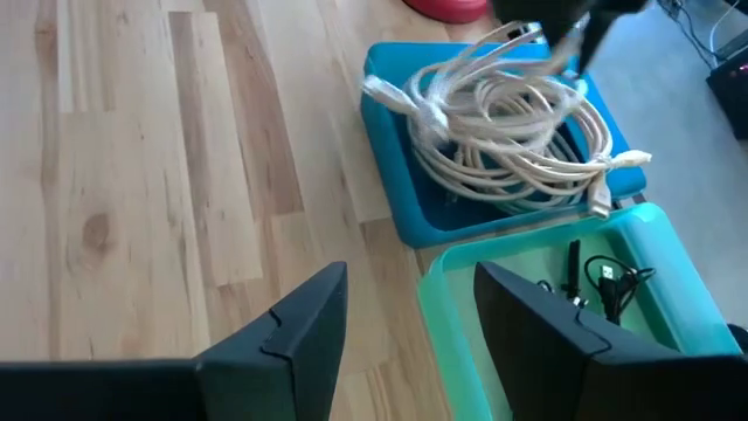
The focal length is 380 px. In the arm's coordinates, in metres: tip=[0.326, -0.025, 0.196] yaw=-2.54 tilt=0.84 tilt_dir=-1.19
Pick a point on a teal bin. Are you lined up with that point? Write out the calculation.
Teal bin: at (671, 315)
Going straight down, the gripper lands at: (329, 349)
Gap right in the image ≈ 0.331 m
Gap up in the image ≈ 0.039 m
Image right, in the arm's axes = (cos(yaw), sin(yaw)) = (cos(-2.54), sin(-2.54)) = (-0.824, -0.566)
Image up, in the arm's axes = (-sin(yaw), cos(yaw)) = (0.566, -0.824)
Move = gap right × image right + gap up × image up = 0.331 × (-0.824, -0.566) + 0.039 × (0.566, -0.824) = (-0.251, -0.219) m
New position = tip + move = (0.326, -0.025) + (-0.251, -0.219) = (0.075, -0.244) m
Length of the move = √((-0.251)² + (-0.219)²) = 0.333 m
Lined up (within 0.02 m)? 0.333 ≥ 0.02, so no
